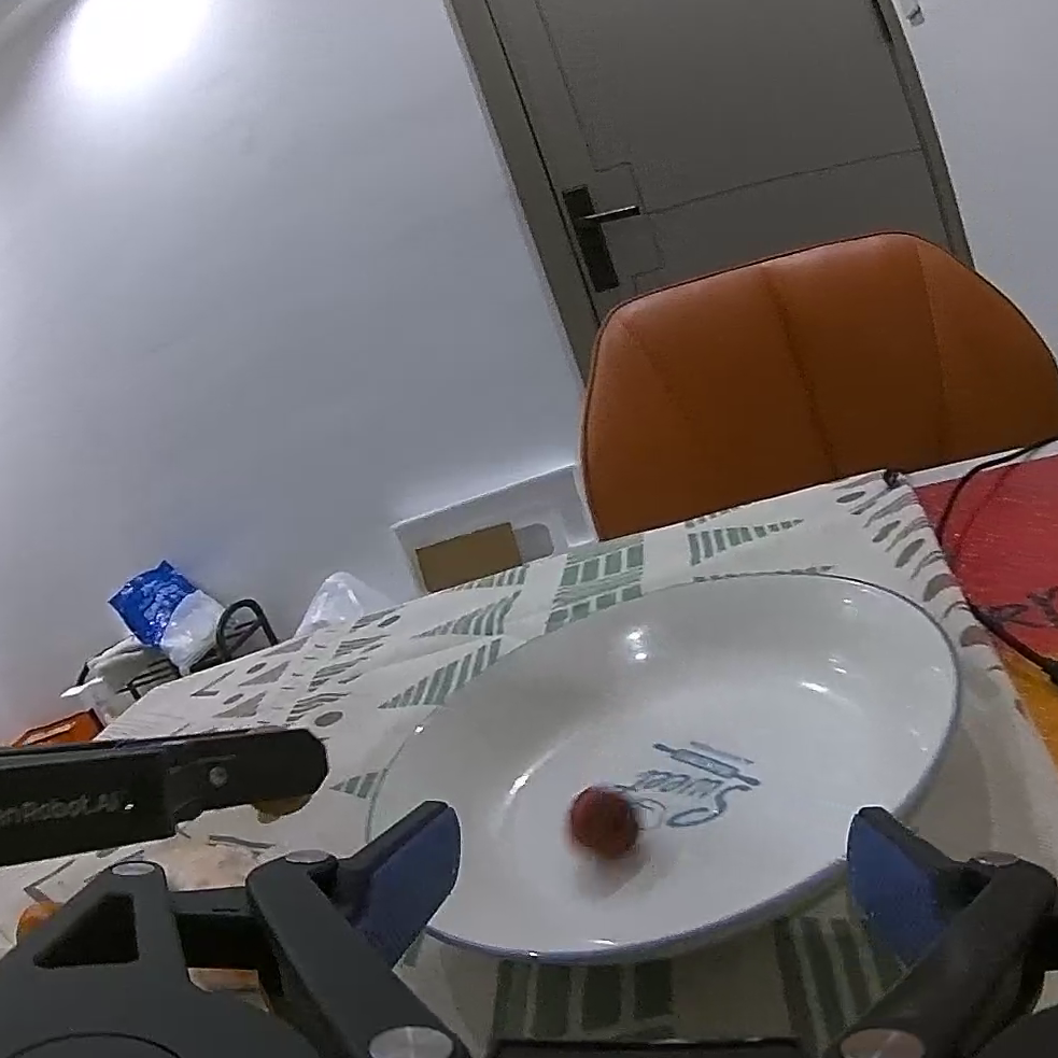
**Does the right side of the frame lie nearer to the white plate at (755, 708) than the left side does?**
yes

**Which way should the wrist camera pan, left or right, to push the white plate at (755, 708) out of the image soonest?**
left

